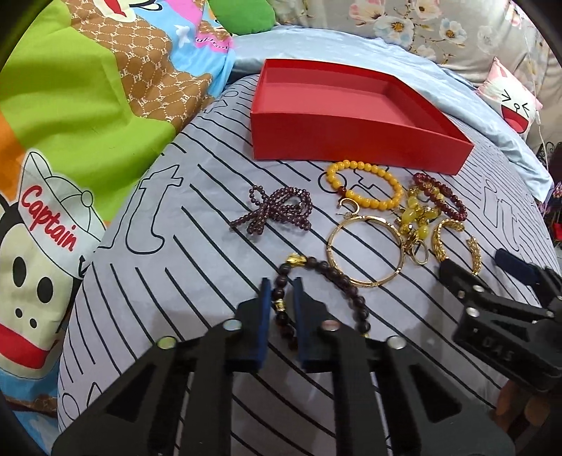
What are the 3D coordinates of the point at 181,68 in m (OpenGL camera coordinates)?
(-0.178, 0.287, -0.278)

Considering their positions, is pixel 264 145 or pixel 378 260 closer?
pixel 378 260

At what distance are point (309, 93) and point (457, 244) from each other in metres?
0.300

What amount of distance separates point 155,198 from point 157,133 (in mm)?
108

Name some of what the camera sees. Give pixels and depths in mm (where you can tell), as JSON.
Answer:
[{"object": "cartoon monkey quilt", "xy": [70, 140]}, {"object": "yellow bead bracelet", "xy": [365, 189]}, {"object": "dark bead bracelet", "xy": [333, 280]}, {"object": "thin gold bangle", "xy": [365, 253]}, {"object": "purple bead strand", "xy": [277, 210]}, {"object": "empty red box", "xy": [354, 140], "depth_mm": 179}]

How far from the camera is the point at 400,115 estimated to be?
0.279m

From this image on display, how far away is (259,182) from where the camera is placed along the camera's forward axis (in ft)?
0.584

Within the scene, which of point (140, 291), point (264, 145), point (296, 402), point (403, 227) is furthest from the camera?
point (264, 145)

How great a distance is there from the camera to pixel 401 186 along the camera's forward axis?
0.576 feet

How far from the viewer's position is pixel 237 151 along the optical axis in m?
0.202

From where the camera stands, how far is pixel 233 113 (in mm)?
248

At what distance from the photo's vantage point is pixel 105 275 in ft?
0.403

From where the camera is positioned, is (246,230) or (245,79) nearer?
(246,230)

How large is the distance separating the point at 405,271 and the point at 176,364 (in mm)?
150

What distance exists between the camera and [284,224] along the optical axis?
0.156 meters

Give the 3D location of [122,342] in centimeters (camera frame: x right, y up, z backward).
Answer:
(-10.4, -7.5, -9.8)

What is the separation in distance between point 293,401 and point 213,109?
0.327m

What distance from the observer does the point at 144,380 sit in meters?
0.047
